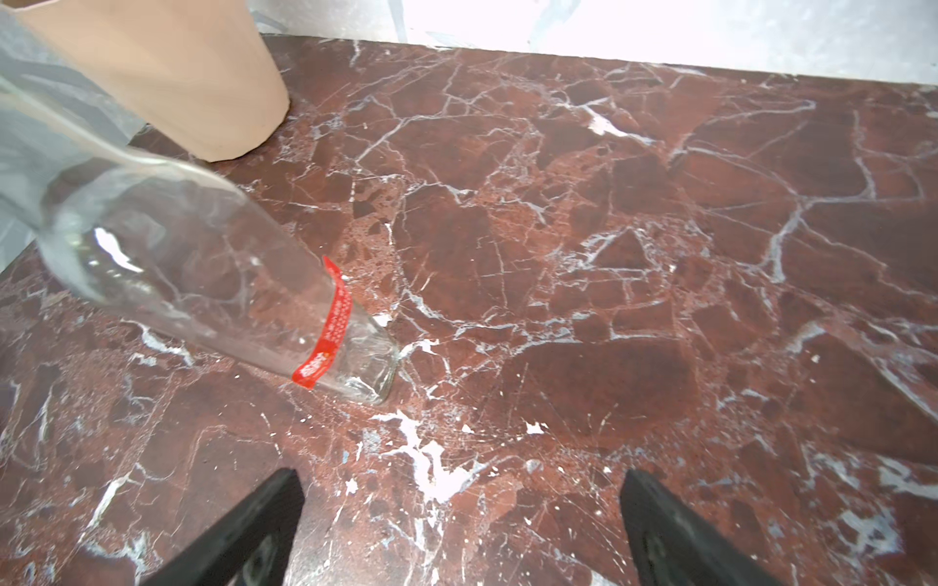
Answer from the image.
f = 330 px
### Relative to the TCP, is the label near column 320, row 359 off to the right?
No

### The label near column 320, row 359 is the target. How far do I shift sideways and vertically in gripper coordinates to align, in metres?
Left 0.077 metres, down 0.023 metres

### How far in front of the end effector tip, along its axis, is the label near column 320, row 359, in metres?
0.085 metres

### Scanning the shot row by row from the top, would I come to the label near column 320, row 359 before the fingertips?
Yes

